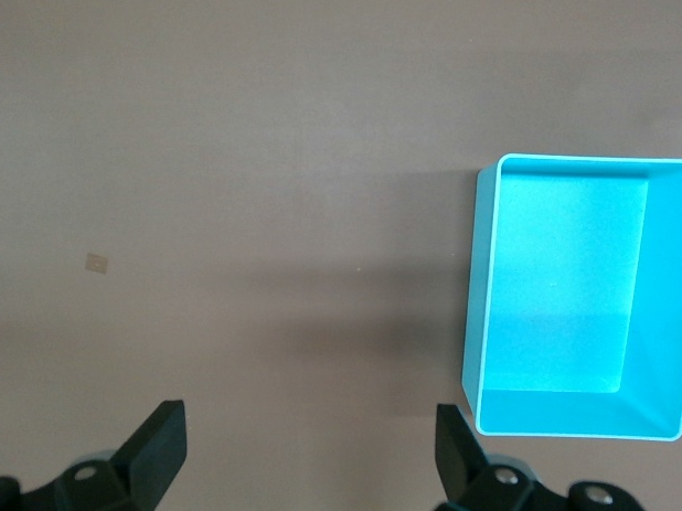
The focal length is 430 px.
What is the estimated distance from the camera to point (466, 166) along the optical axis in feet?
1.791

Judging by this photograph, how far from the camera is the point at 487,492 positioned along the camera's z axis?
0.098 metres

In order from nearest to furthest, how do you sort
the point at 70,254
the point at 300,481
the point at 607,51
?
1. the point at 607,51
2. the point at 70,254
3. the point at 300,481

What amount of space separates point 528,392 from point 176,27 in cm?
66.4

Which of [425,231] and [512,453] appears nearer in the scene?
[425,231]

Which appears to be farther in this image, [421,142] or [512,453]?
[512,453]

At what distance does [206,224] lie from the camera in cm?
56.2

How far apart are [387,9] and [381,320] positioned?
0.393m

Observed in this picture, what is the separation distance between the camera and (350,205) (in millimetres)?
556

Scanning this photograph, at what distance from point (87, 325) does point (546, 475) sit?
2.231 ft

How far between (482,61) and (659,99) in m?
0.227

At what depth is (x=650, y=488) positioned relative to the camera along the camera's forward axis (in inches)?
23.71

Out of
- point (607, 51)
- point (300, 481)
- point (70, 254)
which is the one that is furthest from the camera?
point (300, 481)

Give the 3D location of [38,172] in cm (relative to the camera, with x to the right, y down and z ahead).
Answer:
(-39.7, -10.9, 55.7)

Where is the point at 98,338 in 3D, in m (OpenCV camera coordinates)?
(-0.335, 0.114, 0.586)

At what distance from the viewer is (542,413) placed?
0.530 m

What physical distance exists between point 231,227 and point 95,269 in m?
0.195

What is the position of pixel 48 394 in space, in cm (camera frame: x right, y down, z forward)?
(-41.5, 19.7, 59.9)

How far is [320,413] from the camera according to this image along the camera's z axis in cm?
59.6

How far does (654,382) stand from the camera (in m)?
0.519

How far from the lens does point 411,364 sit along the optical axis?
1.914ft

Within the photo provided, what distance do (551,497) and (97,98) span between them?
0.626 metres
